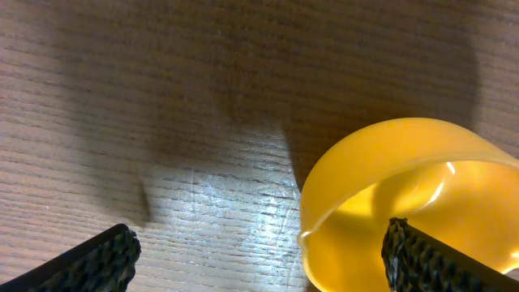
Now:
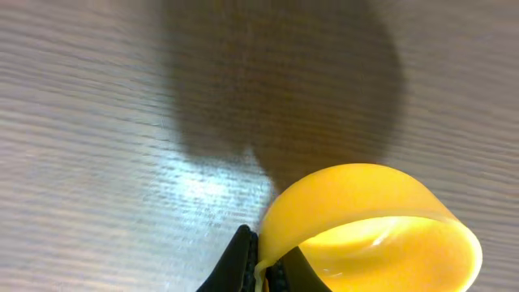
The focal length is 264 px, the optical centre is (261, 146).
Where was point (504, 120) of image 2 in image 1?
out of view
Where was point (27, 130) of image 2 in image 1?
out of view
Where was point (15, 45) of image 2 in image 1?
out of view
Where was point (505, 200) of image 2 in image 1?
out of view
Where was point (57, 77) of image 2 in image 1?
[17, 105]
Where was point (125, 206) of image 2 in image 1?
hidden
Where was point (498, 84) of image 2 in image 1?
out of view
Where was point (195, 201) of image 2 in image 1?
[186, 241]
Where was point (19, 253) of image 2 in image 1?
out of view
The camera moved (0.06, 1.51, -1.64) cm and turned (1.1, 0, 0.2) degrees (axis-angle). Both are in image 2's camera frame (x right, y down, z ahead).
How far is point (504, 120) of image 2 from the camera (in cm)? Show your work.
Match in image 1: out of view, so can't triangulate
Estimated depth ≈ 11.4 cm
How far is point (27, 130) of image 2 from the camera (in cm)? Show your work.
Match in image 1: out of view, so can't triangulate
Estimated depth ≈ 10.6 cm
